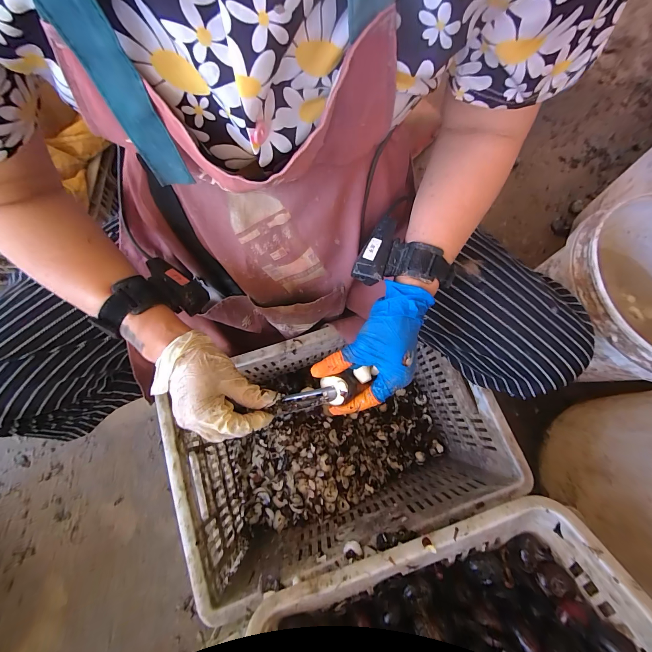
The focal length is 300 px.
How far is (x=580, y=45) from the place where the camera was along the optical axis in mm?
211

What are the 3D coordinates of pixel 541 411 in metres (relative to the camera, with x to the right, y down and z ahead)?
(0.496, 0.198, 0.701)

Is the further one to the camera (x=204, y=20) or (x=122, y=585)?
(x=122, y=585)

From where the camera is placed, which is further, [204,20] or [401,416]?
[401,416]

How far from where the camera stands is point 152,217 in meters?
0.347

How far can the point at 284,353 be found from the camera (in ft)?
1.518

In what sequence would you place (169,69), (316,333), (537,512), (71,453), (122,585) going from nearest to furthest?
(169,69)
(537,512)
(316,333)
(122,585)
(71,453)

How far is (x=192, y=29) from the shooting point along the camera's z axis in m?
0.136

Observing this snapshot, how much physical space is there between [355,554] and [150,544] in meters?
0.492

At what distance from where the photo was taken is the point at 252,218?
12.04 inches

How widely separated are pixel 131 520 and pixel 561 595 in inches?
29.08

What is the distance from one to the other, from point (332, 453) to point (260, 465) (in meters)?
0.156

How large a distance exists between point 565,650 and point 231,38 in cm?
52.1

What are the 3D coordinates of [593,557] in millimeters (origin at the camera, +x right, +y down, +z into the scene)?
(252, 218, 286)

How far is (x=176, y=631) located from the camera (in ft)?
1.924

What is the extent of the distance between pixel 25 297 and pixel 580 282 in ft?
2.420

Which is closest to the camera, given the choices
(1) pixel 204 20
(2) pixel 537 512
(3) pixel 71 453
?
(1) pixel 204 20

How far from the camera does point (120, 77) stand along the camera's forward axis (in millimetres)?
153

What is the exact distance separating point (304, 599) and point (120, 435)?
23.09 inches

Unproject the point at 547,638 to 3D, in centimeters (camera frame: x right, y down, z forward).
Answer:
(21.0, 29.7, 28.9)

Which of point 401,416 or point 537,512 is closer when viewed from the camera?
point 537,512

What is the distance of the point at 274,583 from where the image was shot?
38.0 centimetres

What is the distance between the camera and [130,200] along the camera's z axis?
1.191 ft
